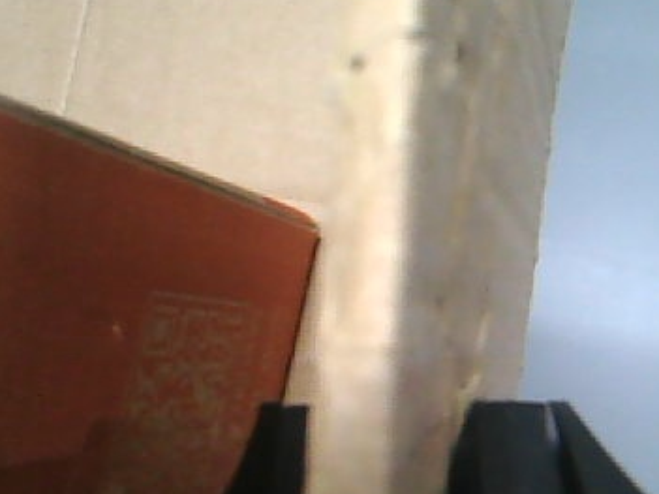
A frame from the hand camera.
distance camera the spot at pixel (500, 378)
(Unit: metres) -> 0.152 m
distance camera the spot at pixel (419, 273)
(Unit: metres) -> 0.081 m
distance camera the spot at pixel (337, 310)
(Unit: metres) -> 0.077 m
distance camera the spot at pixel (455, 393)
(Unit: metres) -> 0.102 m
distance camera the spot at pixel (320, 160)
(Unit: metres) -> 0.277 m
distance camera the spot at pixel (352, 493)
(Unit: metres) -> 0.074 m
